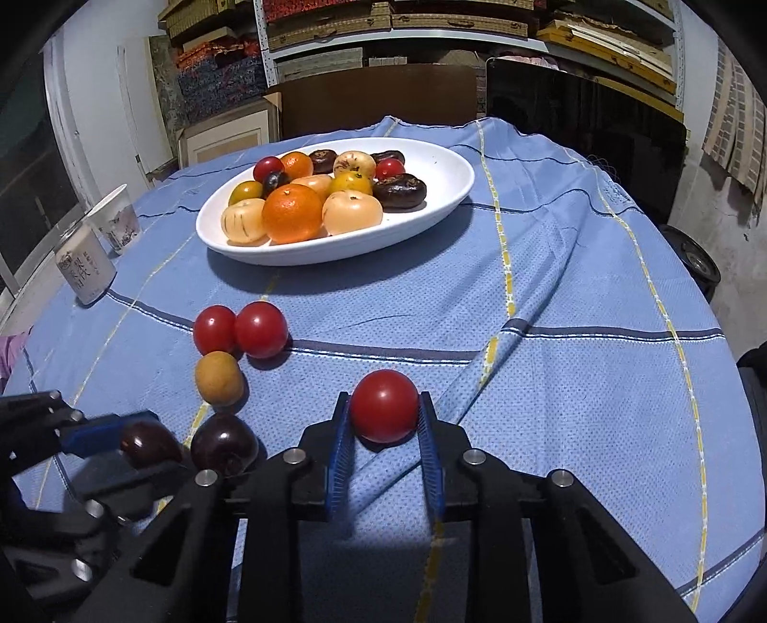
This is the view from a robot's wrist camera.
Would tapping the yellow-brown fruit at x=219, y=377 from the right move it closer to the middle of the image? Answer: No
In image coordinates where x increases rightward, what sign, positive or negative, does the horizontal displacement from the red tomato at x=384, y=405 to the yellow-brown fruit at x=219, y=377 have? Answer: Negative
